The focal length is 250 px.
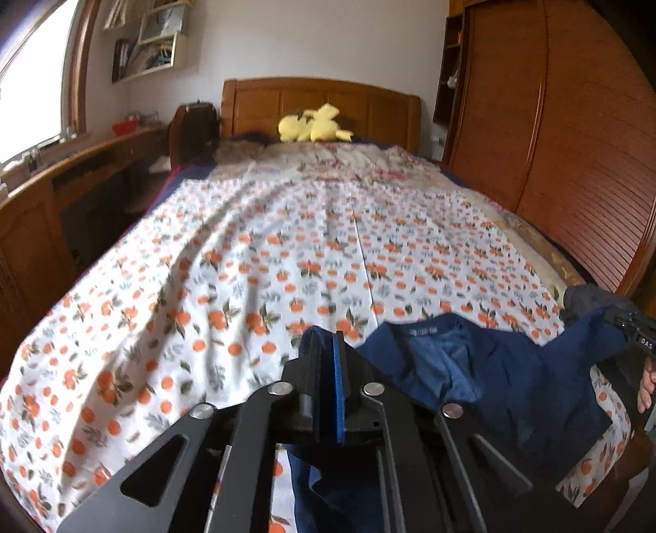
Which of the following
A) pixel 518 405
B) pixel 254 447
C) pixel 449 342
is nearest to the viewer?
pixel 254 447

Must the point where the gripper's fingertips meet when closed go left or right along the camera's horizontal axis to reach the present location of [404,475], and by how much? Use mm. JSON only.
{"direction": "right", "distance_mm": 18}

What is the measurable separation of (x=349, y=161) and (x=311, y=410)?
1.414 meters

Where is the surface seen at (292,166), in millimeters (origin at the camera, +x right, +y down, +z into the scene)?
(-169, -542, 1158)

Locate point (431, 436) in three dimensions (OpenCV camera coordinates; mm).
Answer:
(34, 51, 63)

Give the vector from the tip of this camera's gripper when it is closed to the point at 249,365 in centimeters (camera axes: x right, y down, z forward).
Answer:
(-10.2, 8.3, 17.8)

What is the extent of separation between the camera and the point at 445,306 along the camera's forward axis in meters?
0.439

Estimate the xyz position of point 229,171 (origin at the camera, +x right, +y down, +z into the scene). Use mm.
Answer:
(-452, -490, 1043)

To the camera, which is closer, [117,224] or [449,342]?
[449,342]

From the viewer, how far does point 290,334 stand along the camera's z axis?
0.361 metres

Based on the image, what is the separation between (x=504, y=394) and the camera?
260mm

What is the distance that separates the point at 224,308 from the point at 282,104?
1645 millimetres

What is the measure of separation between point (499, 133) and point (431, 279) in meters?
1.155

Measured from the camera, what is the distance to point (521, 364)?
0.986 feet

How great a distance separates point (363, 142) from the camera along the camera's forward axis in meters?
1.466

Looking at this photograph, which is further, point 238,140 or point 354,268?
point 238,140

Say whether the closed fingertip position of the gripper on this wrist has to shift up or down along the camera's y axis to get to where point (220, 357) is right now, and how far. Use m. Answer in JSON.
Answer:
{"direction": "down", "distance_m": 0.077}

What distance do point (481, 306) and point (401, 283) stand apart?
178 mm

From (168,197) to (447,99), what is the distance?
6.668ft

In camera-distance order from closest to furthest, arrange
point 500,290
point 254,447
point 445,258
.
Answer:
point 254,447 < point 500,290 < point 445,258

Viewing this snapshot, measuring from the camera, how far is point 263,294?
0.423m

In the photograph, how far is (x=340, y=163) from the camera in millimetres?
1277

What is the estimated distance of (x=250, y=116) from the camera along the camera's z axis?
1.448 metres

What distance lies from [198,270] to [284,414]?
1.446 feet

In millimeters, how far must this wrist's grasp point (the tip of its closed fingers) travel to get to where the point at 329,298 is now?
305

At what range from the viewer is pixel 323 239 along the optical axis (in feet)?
1.943
